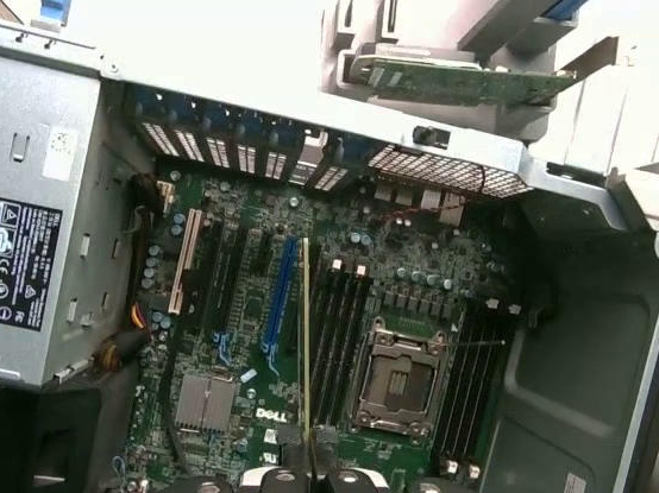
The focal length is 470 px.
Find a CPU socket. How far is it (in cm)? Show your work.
Position in the image: (399, 380)
Edges: (387, 430), (410, 336)
Size in pixels = sqrt((410 - 387)^2 + (430 - 336)^2) = 97 px
Actual size ≈ 8.3 cm
Distance = focal length * actual size / size in pixels = 470 * 8.3 / 97 = 40.2 cm
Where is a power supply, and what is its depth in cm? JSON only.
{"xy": [5, 260], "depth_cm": 23.8}
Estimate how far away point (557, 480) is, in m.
0.32
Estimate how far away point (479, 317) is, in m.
0.40
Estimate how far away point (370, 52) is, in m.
0.33
